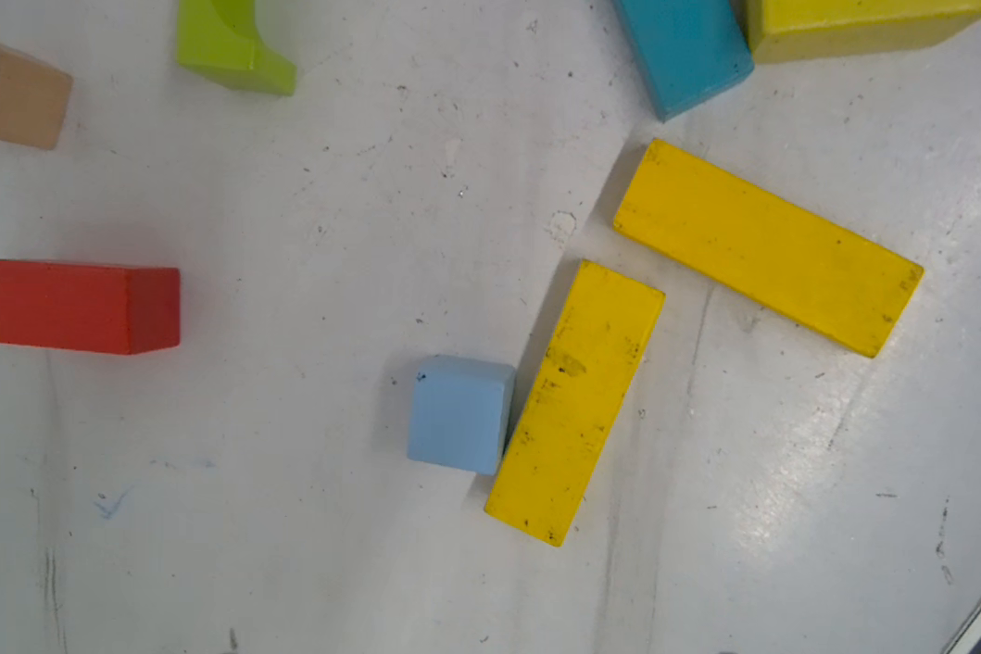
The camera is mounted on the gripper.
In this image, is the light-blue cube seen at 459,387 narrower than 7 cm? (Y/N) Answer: Y
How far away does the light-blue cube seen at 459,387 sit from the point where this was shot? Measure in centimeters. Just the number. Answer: 20.0
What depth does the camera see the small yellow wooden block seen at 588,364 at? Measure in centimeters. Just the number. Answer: 20.8
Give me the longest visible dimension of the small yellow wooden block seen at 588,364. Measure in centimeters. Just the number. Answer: 8.8
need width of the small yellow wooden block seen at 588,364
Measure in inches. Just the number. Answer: 1.2
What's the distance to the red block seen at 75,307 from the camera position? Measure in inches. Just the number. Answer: 8.7
